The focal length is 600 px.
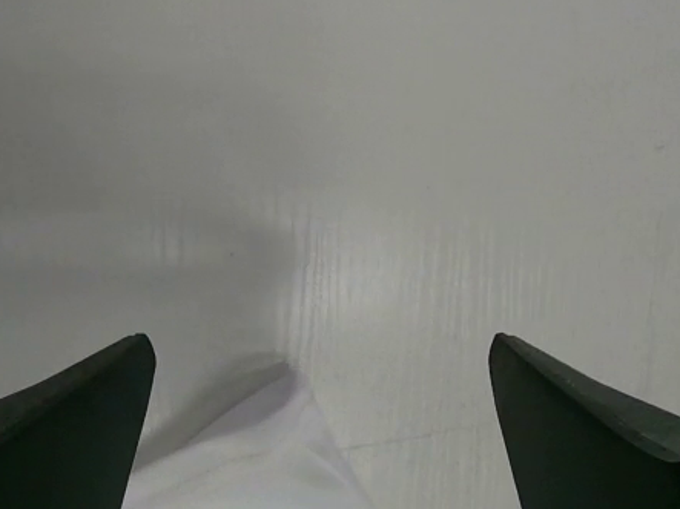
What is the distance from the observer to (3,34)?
6.41 inches

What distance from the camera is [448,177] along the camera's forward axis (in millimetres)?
227

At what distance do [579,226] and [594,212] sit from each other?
0.010 meters

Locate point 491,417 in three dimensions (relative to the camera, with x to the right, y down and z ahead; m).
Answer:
(0.063, 0.068, 0.251)

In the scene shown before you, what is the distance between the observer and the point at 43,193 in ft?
0.561

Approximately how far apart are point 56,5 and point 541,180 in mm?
183

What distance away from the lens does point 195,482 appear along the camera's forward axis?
0.653 ft

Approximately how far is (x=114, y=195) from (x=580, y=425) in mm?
142

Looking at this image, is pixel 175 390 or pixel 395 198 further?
pixel 395 198

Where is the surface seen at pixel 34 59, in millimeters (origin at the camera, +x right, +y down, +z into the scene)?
(-85, -54, 167)

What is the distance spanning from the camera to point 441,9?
0.718 feet

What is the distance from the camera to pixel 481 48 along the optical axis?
22.8 centimetres

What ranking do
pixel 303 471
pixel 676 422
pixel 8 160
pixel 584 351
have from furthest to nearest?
pixel 584 351 → pixel 303 471 → pixel 8 160 → pixel 676 422

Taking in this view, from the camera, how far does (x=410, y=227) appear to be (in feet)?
0.731

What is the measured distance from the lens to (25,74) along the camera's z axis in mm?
166

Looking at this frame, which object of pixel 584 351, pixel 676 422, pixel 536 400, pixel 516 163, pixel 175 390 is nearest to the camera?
pixel 676 422

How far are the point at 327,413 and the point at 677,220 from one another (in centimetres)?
19.0

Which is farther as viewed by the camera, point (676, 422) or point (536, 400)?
point (536, 400)

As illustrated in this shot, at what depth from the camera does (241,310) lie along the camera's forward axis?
19.9cm

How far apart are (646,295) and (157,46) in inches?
9.29

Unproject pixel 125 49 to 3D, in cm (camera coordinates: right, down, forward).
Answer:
(-6.3, -6.0, 17.6)

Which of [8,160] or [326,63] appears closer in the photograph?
[8,160]

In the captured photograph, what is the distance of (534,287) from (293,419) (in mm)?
115
